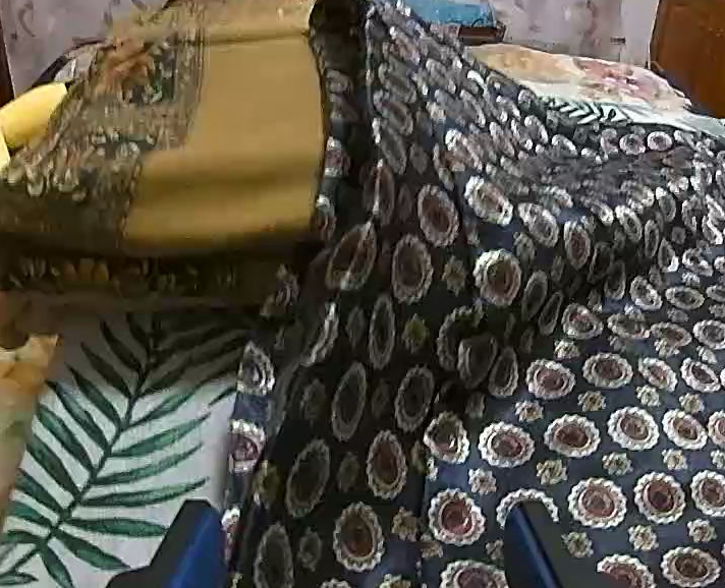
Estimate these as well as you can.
Find the distance between the spot at pixel (539, 329) and the camera. Answer in millimeters.

~194 millimeters

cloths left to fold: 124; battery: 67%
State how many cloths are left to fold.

There are 124 cloths left to fold.

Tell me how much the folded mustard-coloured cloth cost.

Can't tell from the photo.

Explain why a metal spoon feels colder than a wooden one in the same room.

Metal conducts heat away from your hand faster than wood does.

Estimate the distance from the camera to the blue patterned cloth at (679, 412). Answer in millimeters.

~176 millimeters

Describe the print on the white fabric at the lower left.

Green fern-like leaves.

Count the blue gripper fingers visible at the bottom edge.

Two.

Find the distance between the spot at pixel (705, 401) and the camera. Answer in millimeters.

~181 millimeters

